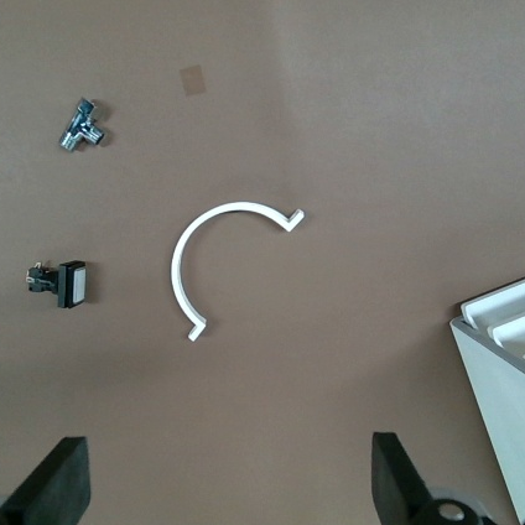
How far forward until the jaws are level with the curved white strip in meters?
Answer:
0.401 m
